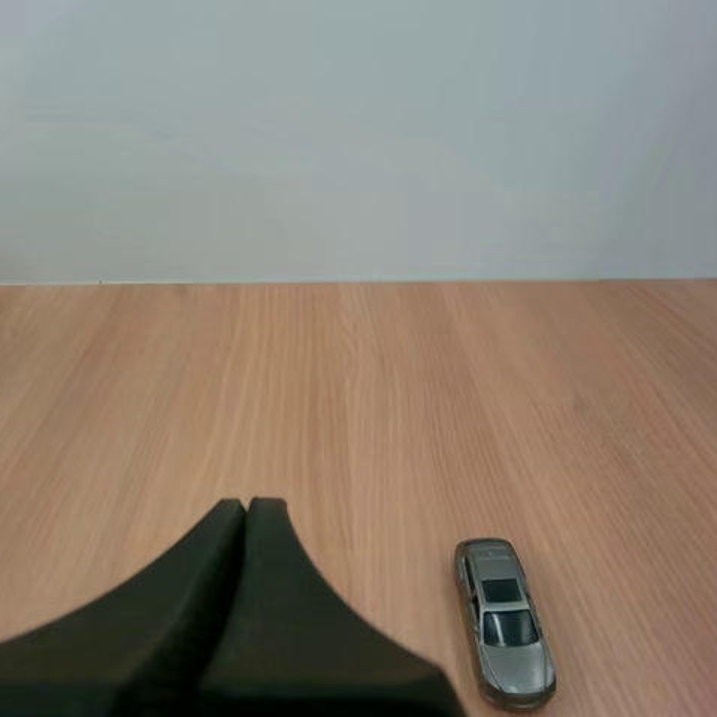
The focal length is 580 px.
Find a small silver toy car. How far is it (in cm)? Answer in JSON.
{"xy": [502, 620], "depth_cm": 21.5}
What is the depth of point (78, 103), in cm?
40.4
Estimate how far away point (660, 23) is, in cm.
37.8
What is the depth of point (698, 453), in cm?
31.1
